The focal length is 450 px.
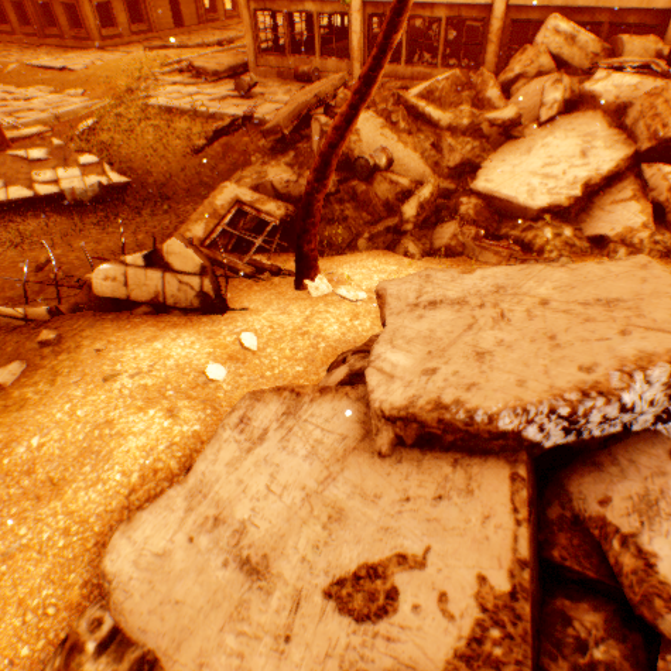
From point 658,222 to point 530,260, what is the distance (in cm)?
266

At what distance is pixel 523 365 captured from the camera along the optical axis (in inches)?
135

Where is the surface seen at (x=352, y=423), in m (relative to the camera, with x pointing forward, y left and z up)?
(3.94, -0.16, -0.75)

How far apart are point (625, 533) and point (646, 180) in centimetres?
820

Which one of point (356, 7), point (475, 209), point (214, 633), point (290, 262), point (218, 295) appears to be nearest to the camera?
point (214, 633)

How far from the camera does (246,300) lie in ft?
24.4

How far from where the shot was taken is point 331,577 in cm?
324

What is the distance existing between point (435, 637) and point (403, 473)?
105cm

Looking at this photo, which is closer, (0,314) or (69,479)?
(69,479)

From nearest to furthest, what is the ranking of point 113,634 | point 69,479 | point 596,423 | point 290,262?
point 596,423 → point 113,634 → point 69,479 → point 290,262

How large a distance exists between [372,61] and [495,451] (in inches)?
203

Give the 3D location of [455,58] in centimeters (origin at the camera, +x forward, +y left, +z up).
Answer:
(1963, -544, 1249)

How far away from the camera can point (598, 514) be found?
124 inches

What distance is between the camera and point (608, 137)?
958 cm

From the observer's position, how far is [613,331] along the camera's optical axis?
11.1ft

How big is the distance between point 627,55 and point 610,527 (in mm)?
13857

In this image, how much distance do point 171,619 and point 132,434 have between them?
2042 millimetres

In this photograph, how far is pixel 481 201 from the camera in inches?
385

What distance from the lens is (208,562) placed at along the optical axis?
12.1ft

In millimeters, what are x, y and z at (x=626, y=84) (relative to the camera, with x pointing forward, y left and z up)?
(10154, -6907, 5969)

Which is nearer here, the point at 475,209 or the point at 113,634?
the point at 113,634

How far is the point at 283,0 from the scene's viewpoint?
55.3 feet

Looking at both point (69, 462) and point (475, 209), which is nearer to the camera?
point (69, 462)
